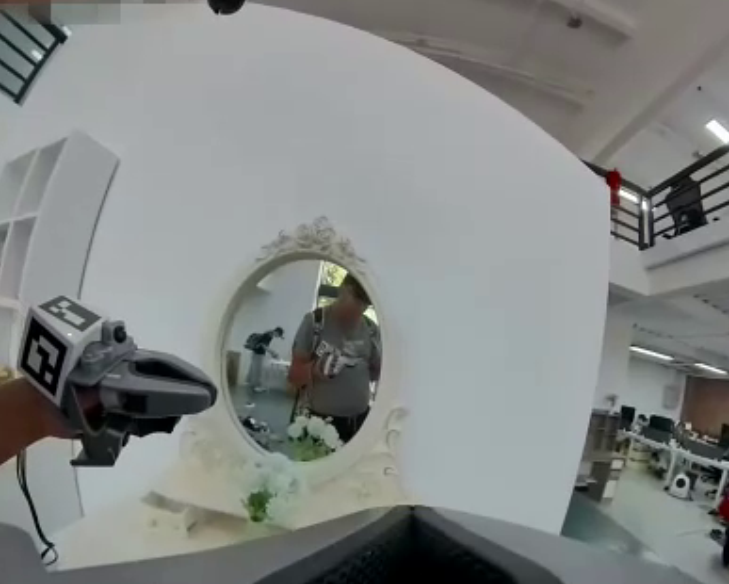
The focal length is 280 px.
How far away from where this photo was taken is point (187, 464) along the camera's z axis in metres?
0.702

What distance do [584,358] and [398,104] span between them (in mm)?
1030

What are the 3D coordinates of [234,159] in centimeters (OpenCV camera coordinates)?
(-42.4, -44.1, 91.2)

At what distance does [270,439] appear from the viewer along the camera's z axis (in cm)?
74.9

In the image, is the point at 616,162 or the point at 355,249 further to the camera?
the point at 616,162

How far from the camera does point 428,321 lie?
74.5 cm

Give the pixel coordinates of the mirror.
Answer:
(306, 343)

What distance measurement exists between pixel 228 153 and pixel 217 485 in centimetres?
102.7

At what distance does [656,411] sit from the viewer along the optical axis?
10.130 ft

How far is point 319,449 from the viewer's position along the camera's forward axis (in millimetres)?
729

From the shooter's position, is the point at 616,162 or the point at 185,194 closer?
the point at 185,194

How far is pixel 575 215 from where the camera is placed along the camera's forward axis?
2.663 feet

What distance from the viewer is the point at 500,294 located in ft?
2.476

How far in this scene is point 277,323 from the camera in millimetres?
809

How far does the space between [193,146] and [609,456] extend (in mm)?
5236

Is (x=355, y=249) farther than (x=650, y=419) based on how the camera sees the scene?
No

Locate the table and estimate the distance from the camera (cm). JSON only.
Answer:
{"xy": [189, 513], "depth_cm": 54.1}

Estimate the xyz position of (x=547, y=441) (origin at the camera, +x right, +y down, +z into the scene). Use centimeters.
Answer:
(54.7, 43.4, 65.8)

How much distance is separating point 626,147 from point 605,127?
497mm
